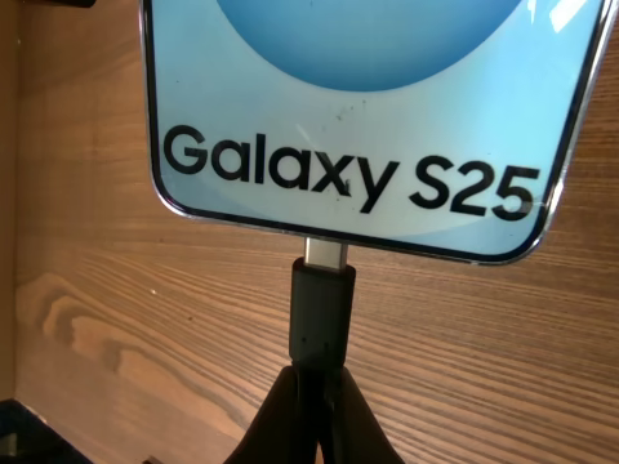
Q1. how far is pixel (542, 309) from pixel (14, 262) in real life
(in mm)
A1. 790 mm.

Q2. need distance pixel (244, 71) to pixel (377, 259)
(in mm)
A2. 250 mm.

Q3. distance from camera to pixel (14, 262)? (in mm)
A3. 710 mm.

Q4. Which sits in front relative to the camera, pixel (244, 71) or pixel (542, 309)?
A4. Pixel (244, 71).

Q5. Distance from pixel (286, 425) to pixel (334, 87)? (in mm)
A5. 52 mm.

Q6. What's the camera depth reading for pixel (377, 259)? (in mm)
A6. 303 mm.

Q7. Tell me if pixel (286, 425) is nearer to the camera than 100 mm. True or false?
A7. True.

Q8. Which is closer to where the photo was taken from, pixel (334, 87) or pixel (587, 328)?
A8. Pixel (334, 87).

